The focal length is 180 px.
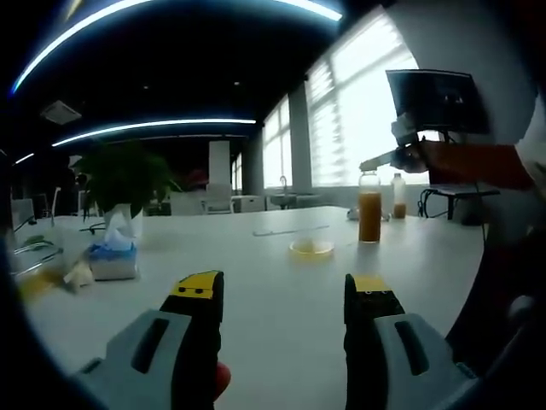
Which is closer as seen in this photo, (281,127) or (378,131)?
(378,131)

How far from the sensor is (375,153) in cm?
147.6

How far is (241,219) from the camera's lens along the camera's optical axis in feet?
3.20

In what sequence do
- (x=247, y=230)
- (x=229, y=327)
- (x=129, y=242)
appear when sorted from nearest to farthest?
(x=229, y=327), (x=129, y=242), (x=247, y=230)

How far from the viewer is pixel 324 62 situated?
1983 mm

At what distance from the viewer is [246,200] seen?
318.8 cm

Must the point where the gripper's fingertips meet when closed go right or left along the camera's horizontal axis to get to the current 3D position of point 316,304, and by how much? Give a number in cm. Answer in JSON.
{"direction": "right", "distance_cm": 5.8}

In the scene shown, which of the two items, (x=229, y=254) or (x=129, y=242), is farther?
(x=229, y=254)

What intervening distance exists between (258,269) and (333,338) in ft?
0.78

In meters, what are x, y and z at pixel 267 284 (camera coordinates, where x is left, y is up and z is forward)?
(0.021, -0.157, 0.296)

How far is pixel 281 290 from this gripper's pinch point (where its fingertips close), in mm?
185

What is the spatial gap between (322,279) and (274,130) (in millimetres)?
4022

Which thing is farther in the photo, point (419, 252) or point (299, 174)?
point (299, 174)

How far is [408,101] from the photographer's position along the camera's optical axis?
2.224 feet

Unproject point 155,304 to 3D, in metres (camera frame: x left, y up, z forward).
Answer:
(0.193, -0.168, 0.195)

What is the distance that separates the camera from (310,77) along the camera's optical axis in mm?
2353

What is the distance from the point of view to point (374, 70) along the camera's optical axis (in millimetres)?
1283

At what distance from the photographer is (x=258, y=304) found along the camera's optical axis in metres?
0.23

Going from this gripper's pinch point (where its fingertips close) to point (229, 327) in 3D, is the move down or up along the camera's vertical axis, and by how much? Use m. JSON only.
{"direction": "down", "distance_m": 0.114}

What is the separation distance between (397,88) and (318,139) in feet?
5.44

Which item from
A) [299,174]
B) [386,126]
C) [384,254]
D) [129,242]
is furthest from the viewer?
[299,174]

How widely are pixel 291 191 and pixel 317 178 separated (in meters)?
0.84

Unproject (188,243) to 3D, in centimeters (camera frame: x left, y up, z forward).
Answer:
(30.2, -15.6, 53.1)

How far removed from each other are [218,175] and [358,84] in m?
4.26

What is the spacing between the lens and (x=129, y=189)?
34.8cm

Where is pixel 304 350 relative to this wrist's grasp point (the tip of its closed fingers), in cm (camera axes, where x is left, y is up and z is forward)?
(-3.0, -11.0, 1.2)

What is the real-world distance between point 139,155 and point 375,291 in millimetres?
545
